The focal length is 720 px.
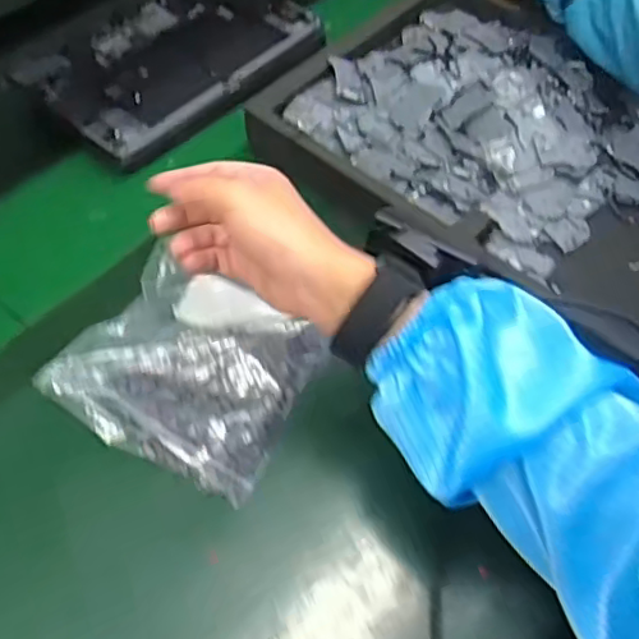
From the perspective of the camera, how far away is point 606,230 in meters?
0.555

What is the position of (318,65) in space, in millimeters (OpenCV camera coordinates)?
(0, -228, 627)

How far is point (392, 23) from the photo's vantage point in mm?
665

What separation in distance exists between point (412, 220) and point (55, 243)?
27.7cm

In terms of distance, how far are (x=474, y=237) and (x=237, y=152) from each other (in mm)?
222

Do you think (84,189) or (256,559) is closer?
(256,559)

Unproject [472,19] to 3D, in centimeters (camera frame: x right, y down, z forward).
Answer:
(14.9, -29.2, 66.5)

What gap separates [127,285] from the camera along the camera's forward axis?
53.0cm

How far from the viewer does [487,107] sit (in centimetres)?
58.9

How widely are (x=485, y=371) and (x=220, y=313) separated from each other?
23.6 centimetres

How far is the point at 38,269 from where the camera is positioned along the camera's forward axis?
56.3cm

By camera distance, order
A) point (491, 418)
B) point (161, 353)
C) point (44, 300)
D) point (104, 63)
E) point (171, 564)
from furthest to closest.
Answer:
point (104, 63) > point (44, 300) > point (161, 353) > point (171, 564) > point (491, 418)

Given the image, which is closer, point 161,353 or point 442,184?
point 161,353

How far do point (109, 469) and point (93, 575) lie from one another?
6.3 cm

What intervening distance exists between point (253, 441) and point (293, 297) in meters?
0.118

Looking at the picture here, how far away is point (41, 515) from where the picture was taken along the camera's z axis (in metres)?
0.461

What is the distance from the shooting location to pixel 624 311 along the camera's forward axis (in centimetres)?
55.3

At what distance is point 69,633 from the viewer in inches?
16.66

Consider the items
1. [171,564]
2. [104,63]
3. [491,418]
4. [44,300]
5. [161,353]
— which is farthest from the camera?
[104,63]

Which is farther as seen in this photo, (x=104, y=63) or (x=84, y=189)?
(x=104, y=63)

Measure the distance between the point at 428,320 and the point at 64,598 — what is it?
0.260 metres

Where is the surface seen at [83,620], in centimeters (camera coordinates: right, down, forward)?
(-12.9, 16.4, 42.8)

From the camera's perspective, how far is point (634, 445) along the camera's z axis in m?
0.336
